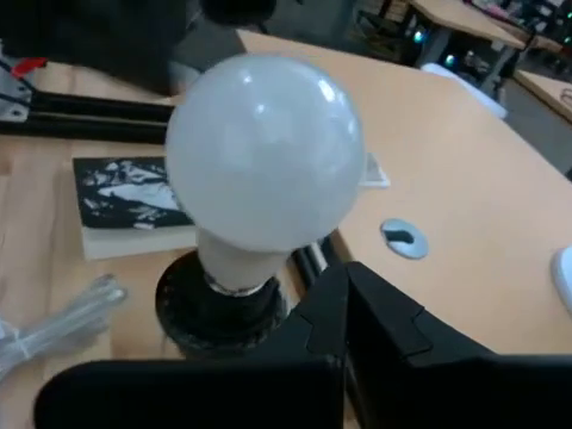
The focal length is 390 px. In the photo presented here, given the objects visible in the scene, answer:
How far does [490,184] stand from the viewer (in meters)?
0.76

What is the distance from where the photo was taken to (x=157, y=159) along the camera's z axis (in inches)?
19.55

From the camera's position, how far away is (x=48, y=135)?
0.49 metres

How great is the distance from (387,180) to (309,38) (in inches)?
117.83

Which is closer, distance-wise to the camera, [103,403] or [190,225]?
[103,403]

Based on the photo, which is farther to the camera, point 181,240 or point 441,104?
point 441,104

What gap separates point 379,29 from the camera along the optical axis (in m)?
3.46

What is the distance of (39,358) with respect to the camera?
0.32m

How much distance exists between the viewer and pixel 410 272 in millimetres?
502

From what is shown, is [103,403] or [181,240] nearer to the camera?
[103,403]

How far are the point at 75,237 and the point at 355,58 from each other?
892mm

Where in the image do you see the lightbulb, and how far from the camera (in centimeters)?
(265, 136), 10.9 centimeters

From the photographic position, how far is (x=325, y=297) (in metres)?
0.08

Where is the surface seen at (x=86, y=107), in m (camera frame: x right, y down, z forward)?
(-0.260, -0.140, 0.527)

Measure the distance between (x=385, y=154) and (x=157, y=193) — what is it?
43.1 centimetres

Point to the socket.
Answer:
(224, 312)

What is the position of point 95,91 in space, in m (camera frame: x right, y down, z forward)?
(-0.277, -0.181, 0.590)

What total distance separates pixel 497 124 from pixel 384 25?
9.339 ft

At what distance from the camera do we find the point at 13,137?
478 millimetres
